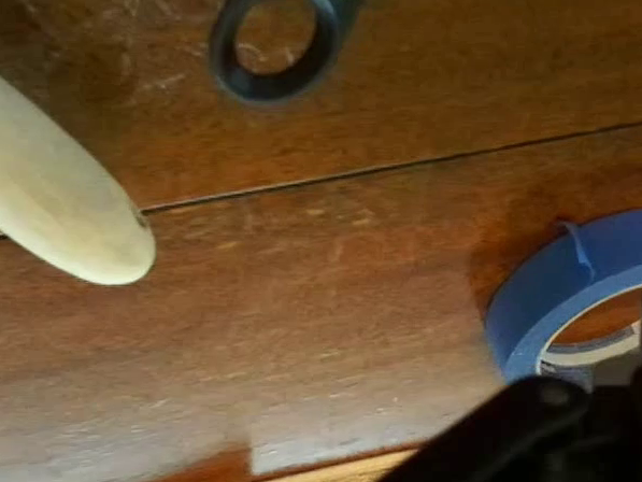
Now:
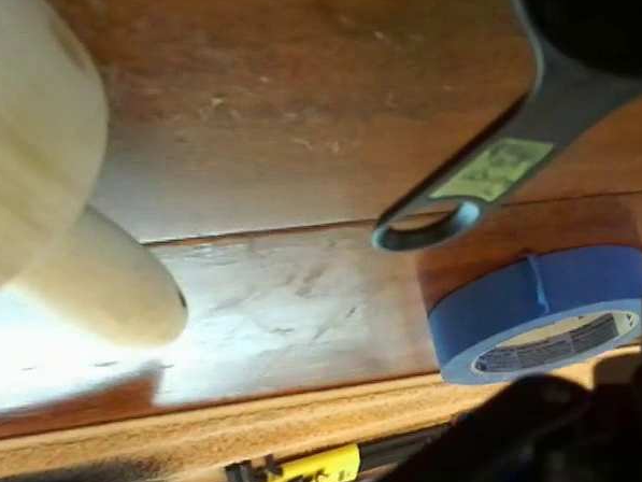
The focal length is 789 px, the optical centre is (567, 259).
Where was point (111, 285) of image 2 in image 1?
[24, 161]
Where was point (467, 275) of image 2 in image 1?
[509, 260]
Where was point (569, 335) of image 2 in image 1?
out of view
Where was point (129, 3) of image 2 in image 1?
out of view
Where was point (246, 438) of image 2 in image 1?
out of view
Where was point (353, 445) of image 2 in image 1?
out of view
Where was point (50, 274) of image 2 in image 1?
out of view
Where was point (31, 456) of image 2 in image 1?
out of view
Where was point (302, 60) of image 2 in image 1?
out of view
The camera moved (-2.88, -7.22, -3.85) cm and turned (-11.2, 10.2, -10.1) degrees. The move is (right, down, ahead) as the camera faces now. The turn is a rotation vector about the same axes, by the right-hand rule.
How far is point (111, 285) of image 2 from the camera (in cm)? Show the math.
Same point in image 1: (24, 161)
Lens distortion: small
With the camera's turn undone = (24, 161) rotated by (11.2, -10.2, 10.1) degrees = (-212, -164)
Disparity in y = -164 - 285 = -449 px
Pixels from centre = -164 - 259 = -423 px
Depth = (focal length * move down - pixels from centre * move ahead) / disparity = (789 * (-7.22) - (-423) * (-3.85)) / (-449) = (-5696.58 - 1628.55) / (-449) = -7325.13 / (-449) = 16.3 cm
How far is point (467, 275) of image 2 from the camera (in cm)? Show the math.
Same point in image 1: (509, 260)
Lens distortion: small
With the camera's turn undone = (509, 260) rotated by (11.2, -10.2, 10.1) degrees = (377, 78)
Disparity in y = 78 - 275 = -197 px
Pixels from centre = 78 - 259 = -181 px
Depth = (focal length * move down - pixels from centre * move ahead) / disparity = (789 * (-7.22) - (-181) * (-3.85)) / (-197) = (-5696.58 - 696.85) / (-197) = -6393.43 / (-197) = 32.5 cm
